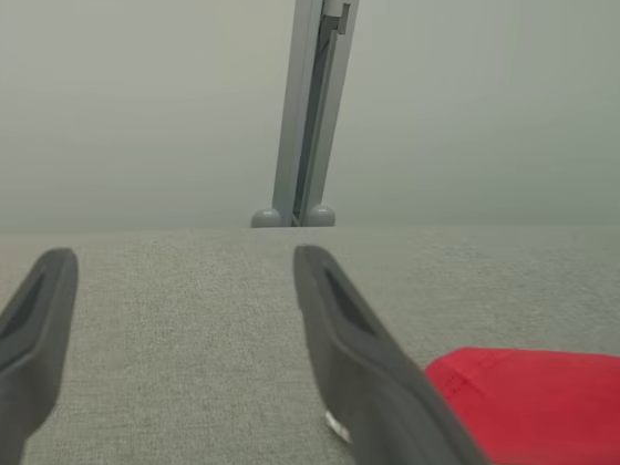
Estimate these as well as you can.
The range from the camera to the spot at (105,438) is 23.2 centimetres.
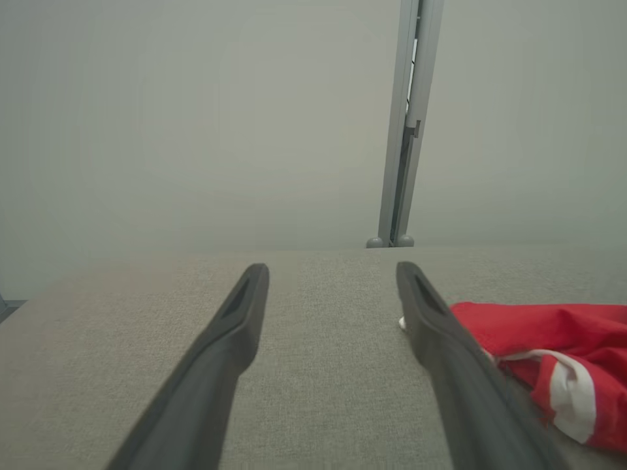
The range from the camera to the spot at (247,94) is 62.6 centimetres.
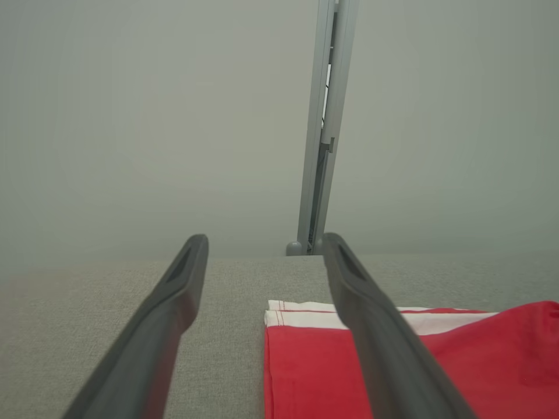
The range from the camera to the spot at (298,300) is 33.5 centimetres.
